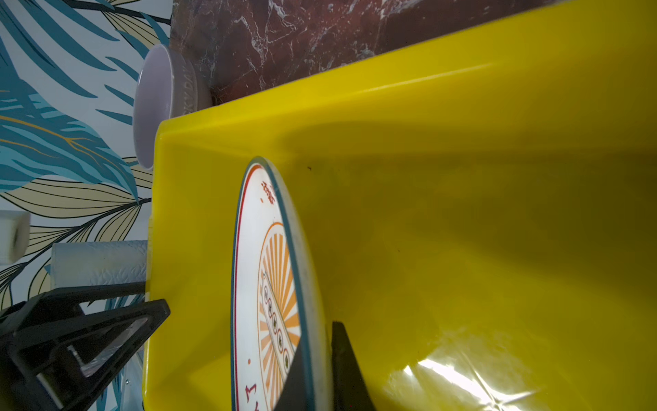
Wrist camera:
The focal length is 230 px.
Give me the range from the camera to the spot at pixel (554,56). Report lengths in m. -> 0.061
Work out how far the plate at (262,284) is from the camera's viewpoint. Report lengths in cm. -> 18.1
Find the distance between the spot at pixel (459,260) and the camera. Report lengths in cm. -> 14.2
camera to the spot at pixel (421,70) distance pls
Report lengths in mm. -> 80
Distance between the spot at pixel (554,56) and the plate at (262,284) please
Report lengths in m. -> 0.188
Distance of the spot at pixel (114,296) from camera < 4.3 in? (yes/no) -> no
